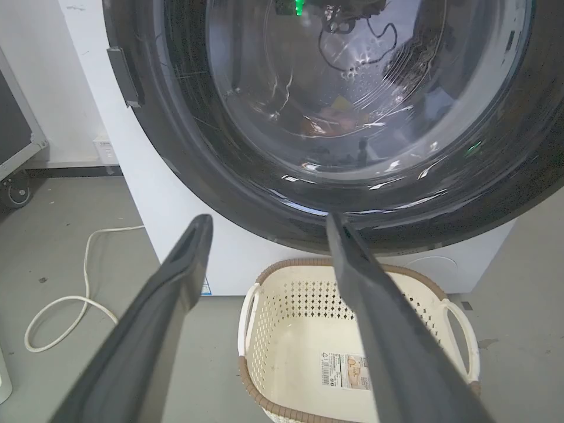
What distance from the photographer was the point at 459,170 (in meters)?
0.350

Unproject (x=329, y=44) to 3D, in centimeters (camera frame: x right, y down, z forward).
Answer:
(5.6, -19.8, 33.3)

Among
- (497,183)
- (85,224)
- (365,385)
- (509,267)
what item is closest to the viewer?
(497,183)

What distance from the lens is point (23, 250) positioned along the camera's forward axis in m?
0.765

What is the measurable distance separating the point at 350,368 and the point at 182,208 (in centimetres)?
39.2

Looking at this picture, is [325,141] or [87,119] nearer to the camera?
[325,141]

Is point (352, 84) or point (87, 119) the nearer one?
point (352, 84)

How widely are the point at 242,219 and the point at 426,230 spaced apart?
23.7cm

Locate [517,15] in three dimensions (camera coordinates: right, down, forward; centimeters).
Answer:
(23.5, -19.6, 27.2)

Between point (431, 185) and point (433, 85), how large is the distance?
123mm

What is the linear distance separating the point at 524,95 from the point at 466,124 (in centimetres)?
6.1

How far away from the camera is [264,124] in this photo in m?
0.383

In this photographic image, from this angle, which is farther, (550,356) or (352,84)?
(550,356)

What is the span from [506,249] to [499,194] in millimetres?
482

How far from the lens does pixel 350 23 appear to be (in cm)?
31.8

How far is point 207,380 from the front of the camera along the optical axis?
49.3 cm

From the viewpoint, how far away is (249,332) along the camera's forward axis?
1.353 feet

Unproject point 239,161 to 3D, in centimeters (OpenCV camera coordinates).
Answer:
(-5.6, -6.5, 37.1)

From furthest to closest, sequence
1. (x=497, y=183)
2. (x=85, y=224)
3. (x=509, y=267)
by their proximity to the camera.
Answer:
(x=85, y=224) > (x=509, y=267) > (x=497, y=183)

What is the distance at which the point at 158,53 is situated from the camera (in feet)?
0.951

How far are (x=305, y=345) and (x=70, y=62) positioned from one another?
3.291 feet

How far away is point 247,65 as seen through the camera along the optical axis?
0.340 m

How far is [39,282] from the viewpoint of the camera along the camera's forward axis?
675mm
